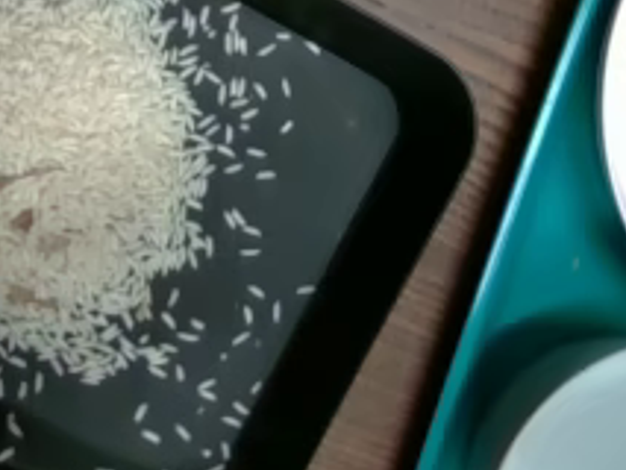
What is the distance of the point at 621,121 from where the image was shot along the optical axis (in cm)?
32.6

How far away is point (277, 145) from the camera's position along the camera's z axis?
0.308 metres

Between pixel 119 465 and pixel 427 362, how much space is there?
0.358 feet

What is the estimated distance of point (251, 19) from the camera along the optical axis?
0.298 metres

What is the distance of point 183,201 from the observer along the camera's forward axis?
0.303 meters

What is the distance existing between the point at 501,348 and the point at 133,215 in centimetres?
13.5

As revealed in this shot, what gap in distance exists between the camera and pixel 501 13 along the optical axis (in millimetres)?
320

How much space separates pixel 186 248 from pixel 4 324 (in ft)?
0.201

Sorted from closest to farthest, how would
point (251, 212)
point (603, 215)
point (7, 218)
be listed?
1. point (7, 218)
2. point (251, 212)
3. point (603, 215)

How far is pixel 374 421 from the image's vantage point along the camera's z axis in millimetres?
335

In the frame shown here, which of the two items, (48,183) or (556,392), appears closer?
(48,183)

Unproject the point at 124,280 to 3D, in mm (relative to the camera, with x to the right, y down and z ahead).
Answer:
(-60, 14, 303)

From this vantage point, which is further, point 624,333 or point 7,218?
point 624,333

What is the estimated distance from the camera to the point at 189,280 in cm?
30.8

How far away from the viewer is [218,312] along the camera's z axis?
1.027ft

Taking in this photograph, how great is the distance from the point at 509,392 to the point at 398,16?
0.134m

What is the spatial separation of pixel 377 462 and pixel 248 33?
0.153 metres

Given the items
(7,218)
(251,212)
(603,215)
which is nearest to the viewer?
(7,218)

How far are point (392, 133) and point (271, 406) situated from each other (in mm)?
98

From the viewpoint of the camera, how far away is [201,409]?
31.8 cm

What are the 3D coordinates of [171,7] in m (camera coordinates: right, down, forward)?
(-0.044, -0.071, 0.292)

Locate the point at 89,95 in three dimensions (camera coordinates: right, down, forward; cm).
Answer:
(-6.9, -4.3, 28.9)

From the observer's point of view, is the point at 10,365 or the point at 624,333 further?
the point at 624,333
